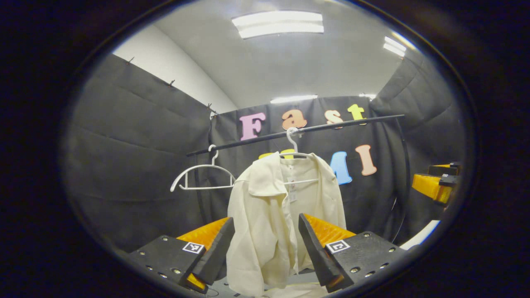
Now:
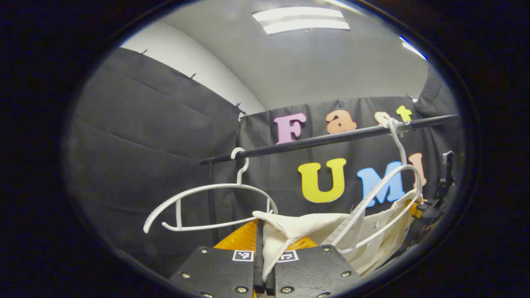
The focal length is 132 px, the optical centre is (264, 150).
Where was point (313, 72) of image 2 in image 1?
[280, 71]
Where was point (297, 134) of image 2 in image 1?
[258, 130]
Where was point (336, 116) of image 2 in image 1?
[290, 115]
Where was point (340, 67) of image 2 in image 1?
[306, 67]
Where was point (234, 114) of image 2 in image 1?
[206, 114]
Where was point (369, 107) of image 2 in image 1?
[322, 106]
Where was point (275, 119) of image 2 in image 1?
[240, 118]
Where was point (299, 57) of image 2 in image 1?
[269, 58]
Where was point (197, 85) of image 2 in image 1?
[175, 90]
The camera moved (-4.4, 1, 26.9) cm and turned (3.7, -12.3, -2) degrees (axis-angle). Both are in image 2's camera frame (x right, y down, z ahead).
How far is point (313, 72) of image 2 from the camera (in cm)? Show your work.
Match in image 1: (280, 71)
Lens distortion: too large to triangulate
Depth ≈ 189.5 cm
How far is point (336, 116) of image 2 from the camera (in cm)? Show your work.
Match in image 1: (290, 115)
Lens distortion: too large to triangulate
Depth ≈ 97.6 cm
